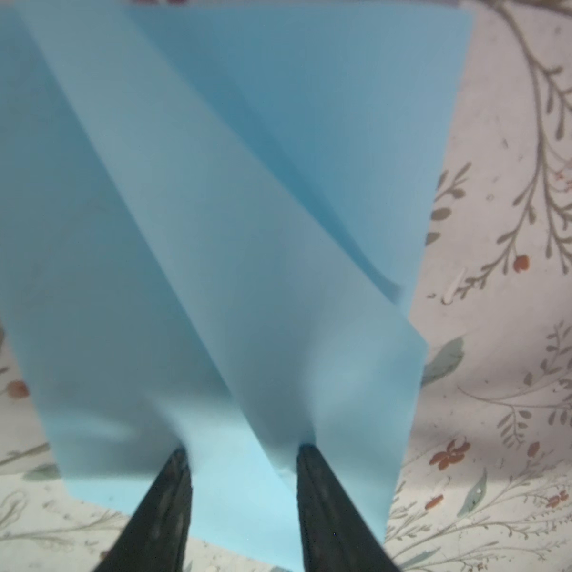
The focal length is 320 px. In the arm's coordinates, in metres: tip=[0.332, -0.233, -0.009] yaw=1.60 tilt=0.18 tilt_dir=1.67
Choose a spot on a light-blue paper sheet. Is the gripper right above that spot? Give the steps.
Light-blue paper sheet: pixel (231, 340)
Where the gripper would land: (241, 454)
Offset right in the image ≈ -0.003 m
Offset up in the image ≈ 0.040 m
Image right, in the arm's axes = (cos(yaw), sin(yaw)) = (cos(1.60), sin(1.60)) = (-0.029, 1.000)
Image up, in the arm's axes = (-sin(yaw), cos(yaw)) = (-1.000, -0.029)
Move = offset right × image right + offset up × image up = -0.003 × (-0.029, 1.000) + 0.040 × (-1.000, -0.029) = (-0.040, -0.004) m
New position = tip + move = (0.332, -0.233) + (-0.040, -0.004) = (0.292, -0.237) m
Length of the move = √((-0.040)² + (-0.004)²) = 0.040 m
Lined up (within 0.02 m)? 0.040 ≥ 0.02, so no
